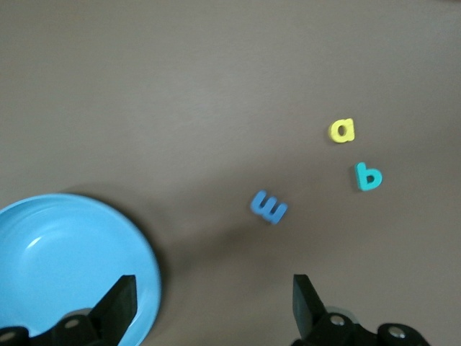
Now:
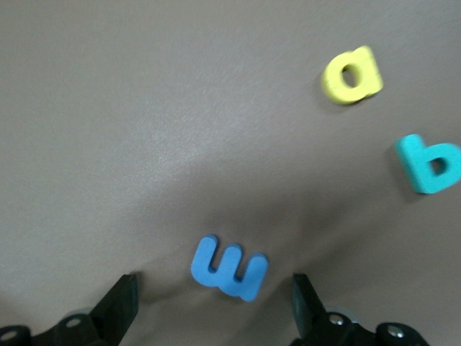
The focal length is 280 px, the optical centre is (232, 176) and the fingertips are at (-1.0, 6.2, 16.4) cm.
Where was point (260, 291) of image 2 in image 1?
[280, 220]
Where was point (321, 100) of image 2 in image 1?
[326, 138]
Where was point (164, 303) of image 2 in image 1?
[233, 219]
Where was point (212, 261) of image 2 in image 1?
[262, 202]
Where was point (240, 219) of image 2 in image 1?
[279, 185]
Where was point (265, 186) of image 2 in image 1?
[293, 172]
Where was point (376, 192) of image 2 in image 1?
[341, 185]
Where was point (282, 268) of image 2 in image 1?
[292, 211]
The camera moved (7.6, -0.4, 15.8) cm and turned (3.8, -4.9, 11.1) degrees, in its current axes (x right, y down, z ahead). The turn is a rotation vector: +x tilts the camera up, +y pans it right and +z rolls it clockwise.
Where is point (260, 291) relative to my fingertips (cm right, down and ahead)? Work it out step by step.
In image 1: (280, 220)
Lens distortion: small
Corrected for the turn = (280, 220) rotated by (-3.8, 4.9, -11.1) degrees = (315, 227)
Shift in y = 227 - 291 = -64 px
Pixels from centre = 227 - 176 = 51 px
Depth = (focal length * move down - pixels from centre * move ahead) / shift = (280 * (-0.4) - 51 * 15.8) / (-64) = (-112 - 805.8) / (-64) = -917.8 / (-64) = 14.3 cm
Right of the camera = (x - centre x) * depth / focal length = (260 - 232) * 14.3 / 280 = 1.4 cm
Down from the camera = (y - centre y) * depth / focal length = (291 - 176) * 14.3 / 280 = 5.9 cm
From the fingertips = (right, down, depth) - fingertips = (1.4, 5.9, 14.3) - (-1.0, 6.2, 16.4) = (2.4, -0.3, -2.1) cm
Is that point where the fingertips would close? maybe
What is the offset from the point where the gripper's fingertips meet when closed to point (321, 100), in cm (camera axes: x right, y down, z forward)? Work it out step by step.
In image 1: (326, 138)
Lens distortion: small
Corrected for the turn = (326, 138) rotated by (-3.8, 4.9, -11.1) degrees = (345, 136)
Shift in y = 136 - 100 = 36 px
Pixels from centre = 136 - 176 = -40 px
Depth = (focal length * move down - pixels from centre * move ahead) / shift = (280 * (-0.4) - (-40) * 15.8) / 36 = (-112 - (-632)) / 36 = 520 / 36 = 14.4 cm
Right of the camera = (x - centre x) * depth / focal length = (321 - 232) * 14.4 / 280 = 4.6 cm
Down from the camera = (y - centre y) * depth / focal length = (100 - 176) * 14.4 / 280 = -3.9 cm
From the fingertips = (right, down, depth) - fingertips = (4.6, -3.9, 14.4) - (-1.0, 6.2, 16.4) = (5.6, -10.1, -2.0) cm
Is that point where the fingertips would close? no
